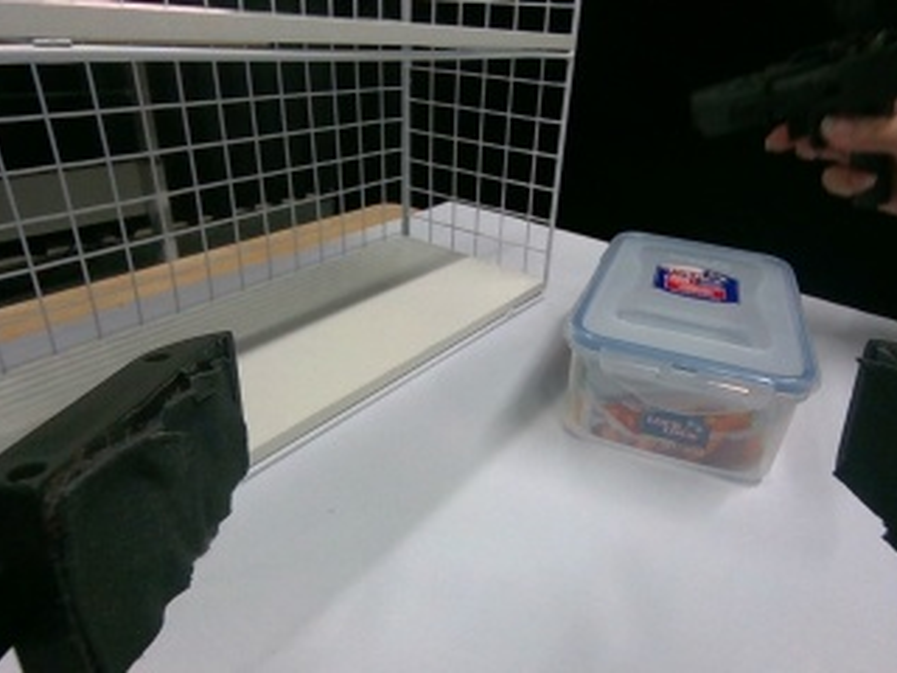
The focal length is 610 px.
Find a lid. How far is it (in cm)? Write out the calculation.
Pixel: (693, 304)
Opposite edges: (590, 283), (806, 331)
Size in pixels = √((806 − 590)² + (331 − 283)²) = 221 px
Real size ≈ 12.0 cm
Distance from the camera = focal length × real size ÷ size in pixels = 610 × 12.0 ÷ 221 = 33.1 cm
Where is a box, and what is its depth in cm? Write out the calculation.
Pixel: (690, 351)
Opposite edges: (569, 316), (814, 386)
Size in pixels = √((814 − 569)² + (386 − 316)²) = 255 px
Real size ≈ 12.0 cm
Distance from the camera = focal length × real size ÷ size in pixels = 610 × 12.0 ÷ 255 = 28.7 cm
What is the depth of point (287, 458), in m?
0.312
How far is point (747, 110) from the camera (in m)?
0.389
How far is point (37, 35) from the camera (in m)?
0.160
